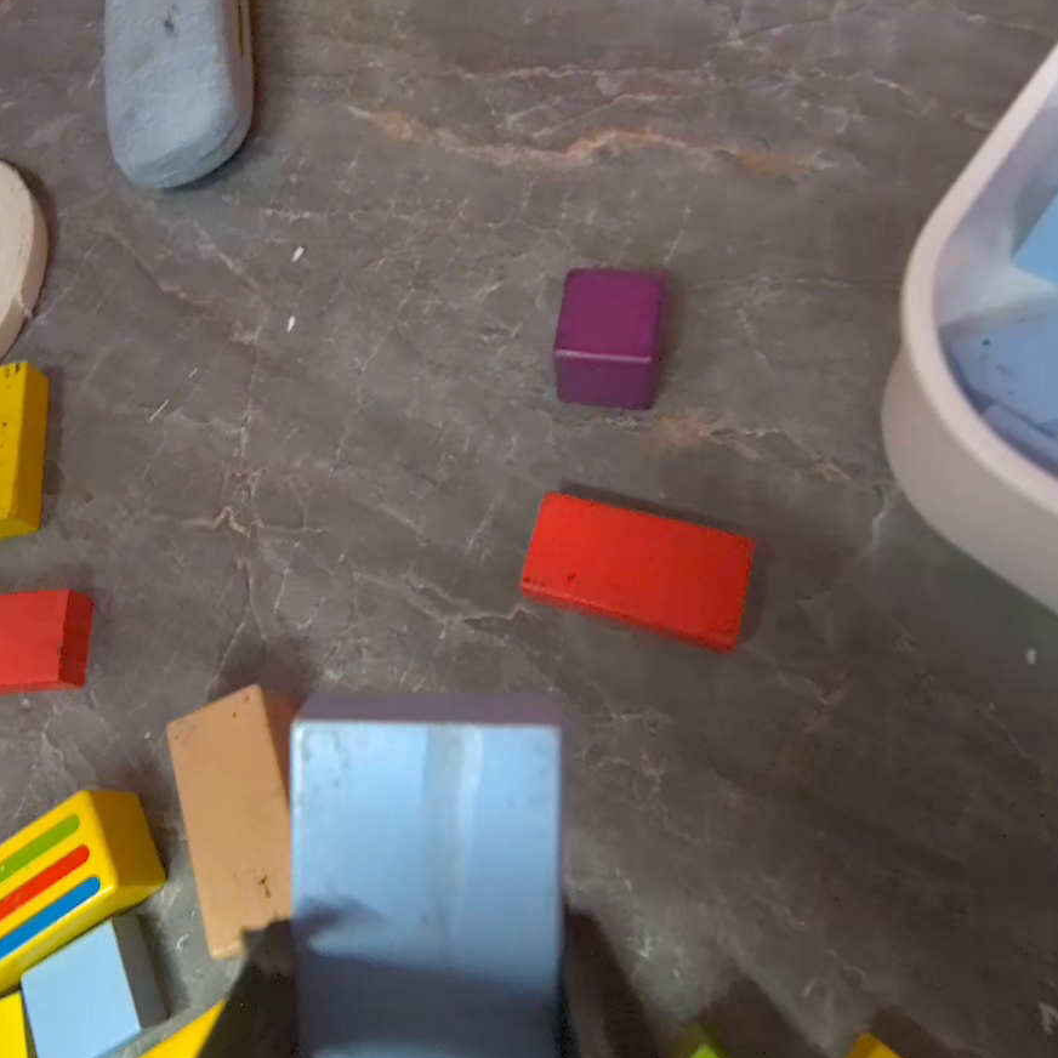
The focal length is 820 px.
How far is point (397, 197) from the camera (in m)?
0.314
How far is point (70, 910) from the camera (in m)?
0.221
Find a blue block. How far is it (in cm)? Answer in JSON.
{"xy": [421, 778], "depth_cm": 8.4}
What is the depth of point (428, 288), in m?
0.297
